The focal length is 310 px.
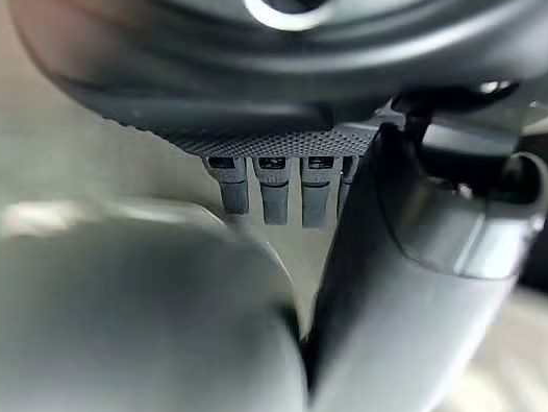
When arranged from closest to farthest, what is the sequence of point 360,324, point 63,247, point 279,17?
point 279,17
point 360,324
point 63,247

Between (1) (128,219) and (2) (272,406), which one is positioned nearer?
(2) (272,406)

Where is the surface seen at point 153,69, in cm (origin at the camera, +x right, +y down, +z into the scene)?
(-1.9, -2.2, 5.3)

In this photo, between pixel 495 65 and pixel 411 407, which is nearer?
pixel 495 65

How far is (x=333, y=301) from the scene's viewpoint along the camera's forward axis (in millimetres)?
72

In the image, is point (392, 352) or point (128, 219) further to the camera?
point (128, 219)

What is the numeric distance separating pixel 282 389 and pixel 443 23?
0.276 feet

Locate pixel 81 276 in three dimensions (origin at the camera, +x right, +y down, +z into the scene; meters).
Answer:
(-0.048, 0.018, 0.083)

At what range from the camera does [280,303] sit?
0.306 ft

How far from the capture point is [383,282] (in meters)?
0.060

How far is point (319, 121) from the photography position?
0.062m

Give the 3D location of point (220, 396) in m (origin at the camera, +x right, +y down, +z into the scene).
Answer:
(-0.012, 0.043, 0.071)

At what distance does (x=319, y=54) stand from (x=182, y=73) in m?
0.022

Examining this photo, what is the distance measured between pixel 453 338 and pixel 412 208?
3.2 cm

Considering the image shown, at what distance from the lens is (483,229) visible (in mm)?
51

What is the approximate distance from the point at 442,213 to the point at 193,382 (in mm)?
63

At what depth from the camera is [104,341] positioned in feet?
0.229

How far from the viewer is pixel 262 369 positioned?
0.259 feet

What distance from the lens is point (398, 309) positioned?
0.061 meters

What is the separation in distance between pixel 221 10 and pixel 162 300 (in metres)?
0.066

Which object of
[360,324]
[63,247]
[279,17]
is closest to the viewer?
[279,17]

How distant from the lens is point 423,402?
75mm

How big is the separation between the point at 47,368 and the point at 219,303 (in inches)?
1.46
